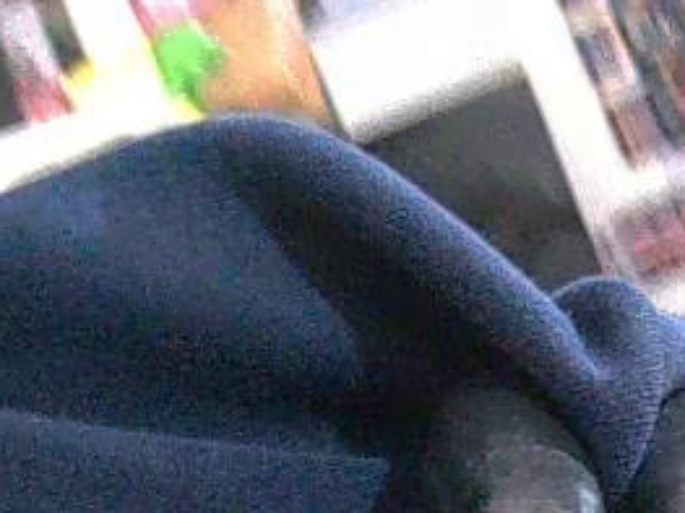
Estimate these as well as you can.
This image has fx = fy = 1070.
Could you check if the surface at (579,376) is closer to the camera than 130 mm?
Yes
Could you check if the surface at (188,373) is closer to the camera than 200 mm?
Yes
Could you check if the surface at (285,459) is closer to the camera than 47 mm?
No
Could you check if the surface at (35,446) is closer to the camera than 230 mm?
Yes
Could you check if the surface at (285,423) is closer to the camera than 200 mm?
Yes
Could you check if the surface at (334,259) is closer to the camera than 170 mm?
Yes
